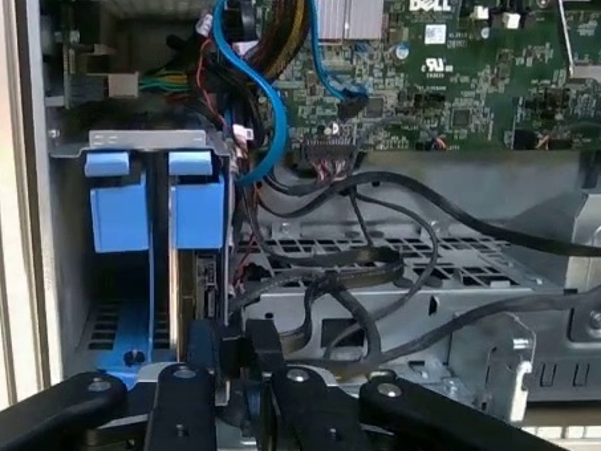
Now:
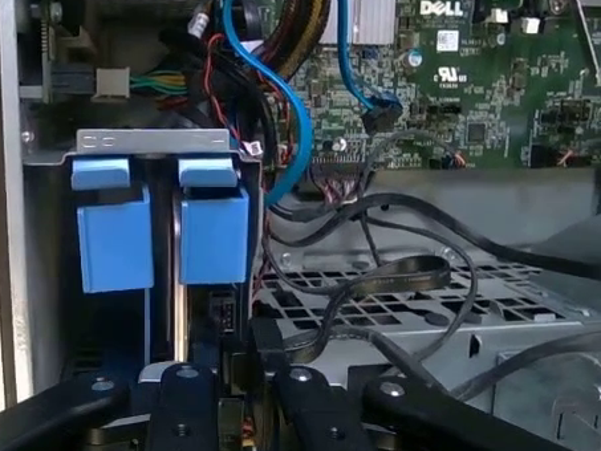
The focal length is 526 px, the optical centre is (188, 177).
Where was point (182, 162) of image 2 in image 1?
[171, 155]
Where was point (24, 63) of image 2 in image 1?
[50, 77]
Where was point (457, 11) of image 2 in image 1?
[444, 6]
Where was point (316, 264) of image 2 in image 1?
[312, 233]
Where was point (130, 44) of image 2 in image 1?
[148, 40]
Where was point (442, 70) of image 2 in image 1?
[429, 61]
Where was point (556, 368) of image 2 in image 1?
[490, 324]
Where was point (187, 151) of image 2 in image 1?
[174, 147]
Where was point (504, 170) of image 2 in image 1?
[489, 152]
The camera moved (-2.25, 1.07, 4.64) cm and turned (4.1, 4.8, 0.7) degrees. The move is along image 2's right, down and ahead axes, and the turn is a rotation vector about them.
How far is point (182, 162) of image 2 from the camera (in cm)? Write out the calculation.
In image 1: (171, 155)
Lens distortion: small
Corrected for the turn = (171, 155) rotated by (-4.1, -4.8, -0.7) degrees = (127, 193)
Shift in x = 127 - 182 = -55 px
Pixels from centre = 127 - 188 = -61 px
Depth = (focal length · move right - pixels from centre · move ahead) / shift = (526 · (-2.25) - (-61) · 4.64) / (-55) = (-1183.5 - (-283.04)) / (-55) = -900.46 / (-55) = 16.4 cm
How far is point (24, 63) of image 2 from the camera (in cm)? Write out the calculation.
In image 1: (50, 77)
Lens distortion: small
Corrected for the turn = (50, 77) rotated by (-4.1, -4.8, -0.7) degrees = (3, 115)
Shift in y = 115 - 63 = 52 px
Pixels from centre = 115 - 177 = -62 px
Depth = (focal length · move down - pixels from centre · move ahead) / shift = (526 · 1.07 - (-62) · 4.64) / 52 = (562.82 - (-287.68)) / 52 = 850.5 / 52 = 16.4 cm
